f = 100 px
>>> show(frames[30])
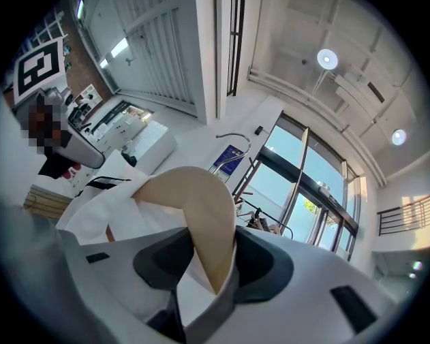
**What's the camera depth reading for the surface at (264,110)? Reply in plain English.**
The scene depth at the surface at (264,110) is 2.043 m.

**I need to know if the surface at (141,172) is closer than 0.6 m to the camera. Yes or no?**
No

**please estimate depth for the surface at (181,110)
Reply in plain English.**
In camera coordinates, the surface at (181,110) has a depth of 1.949 m.

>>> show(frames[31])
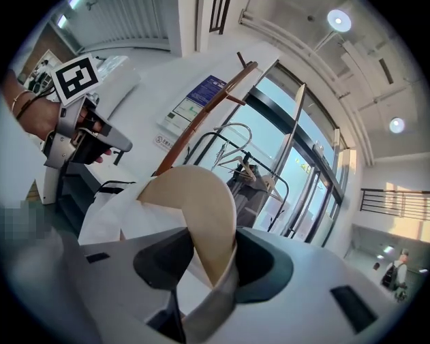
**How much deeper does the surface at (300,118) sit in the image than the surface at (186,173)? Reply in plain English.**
The distance from the camera to the surface at (300,118) minus the distance to the surface at (186,173) comes out to 1.524 m.

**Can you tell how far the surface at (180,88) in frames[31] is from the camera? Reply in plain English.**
The surface at (180,88) in frames[31] lies at roughly 0.912 m from the camera.

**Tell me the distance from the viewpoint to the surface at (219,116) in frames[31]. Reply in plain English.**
The distance between the lens and the surface at (219,116) in frames[31] is 0.949 m.

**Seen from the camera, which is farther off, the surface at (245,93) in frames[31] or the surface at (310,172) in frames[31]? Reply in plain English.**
Between the surface at (245,93) in frames[31] and the surface at (310,172) in frames[31], the one lying at greater depth is the surface at (310,172) in frames[31].

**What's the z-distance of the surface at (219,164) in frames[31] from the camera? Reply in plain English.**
The photo places the surface at (219,164) in frames[31] at a depth of 1.071 m.

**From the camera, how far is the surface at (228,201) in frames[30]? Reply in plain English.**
The scene depth at the surface at (228,201) in frames[30] is 0.090 m.

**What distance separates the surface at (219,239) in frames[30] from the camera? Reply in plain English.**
Measured from the camera, the surface at (219,239) in frames[30] is 0.076 m away.

